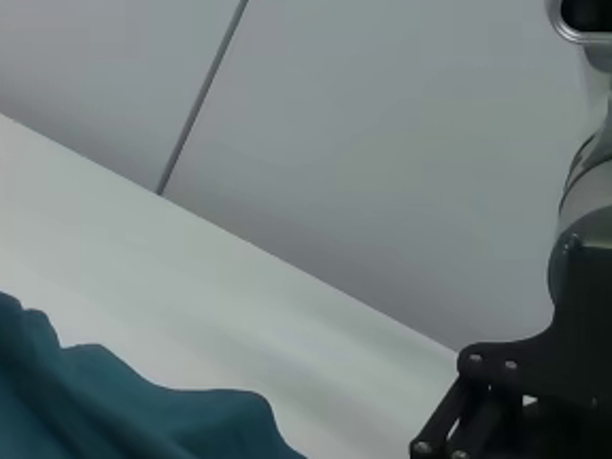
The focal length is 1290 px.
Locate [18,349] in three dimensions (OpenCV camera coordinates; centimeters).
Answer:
(-11.3, 4.7, 50.8)

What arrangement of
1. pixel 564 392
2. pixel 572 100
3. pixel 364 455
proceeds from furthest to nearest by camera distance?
pixel 572 100
pixel 364 455
pixel 564 392

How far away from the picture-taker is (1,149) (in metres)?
0.820

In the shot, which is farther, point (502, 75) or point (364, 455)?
point (502, 75)

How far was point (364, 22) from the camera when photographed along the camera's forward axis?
872mm

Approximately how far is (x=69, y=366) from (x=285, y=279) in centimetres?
33.8

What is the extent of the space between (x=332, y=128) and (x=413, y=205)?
76 millimetres

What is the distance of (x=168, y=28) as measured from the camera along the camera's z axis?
0.899 metres

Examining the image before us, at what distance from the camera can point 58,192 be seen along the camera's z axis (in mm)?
794

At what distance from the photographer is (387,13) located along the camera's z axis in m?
0.868

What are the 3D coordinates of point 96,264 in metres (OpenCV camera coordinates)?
(-0.113, 0.019, 0.698)

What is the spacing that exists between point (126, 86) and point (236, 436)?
43.8 cm

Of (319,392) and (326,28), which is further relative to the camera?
(326,28)

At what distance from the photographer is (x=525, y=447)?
41.6 centimetres

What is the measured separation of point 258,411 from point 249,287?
247 mm

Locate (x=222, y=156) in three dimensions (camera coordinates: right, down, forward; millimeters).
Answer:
(-59, -52, 908)

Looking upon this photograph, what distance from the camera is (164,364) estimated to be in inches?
24.05

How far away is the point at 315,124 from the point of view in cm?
89.0

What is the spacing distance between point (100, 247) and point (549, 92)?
0.321 metres

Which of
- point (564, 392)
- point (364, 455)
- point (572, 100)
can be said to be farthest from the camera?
point (572, 100)

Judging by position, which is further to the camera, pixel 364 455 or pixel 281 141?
pixel 281 141

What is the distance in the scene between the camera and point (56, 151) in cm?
87.6

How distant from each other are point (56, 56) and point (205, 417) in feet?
1.506
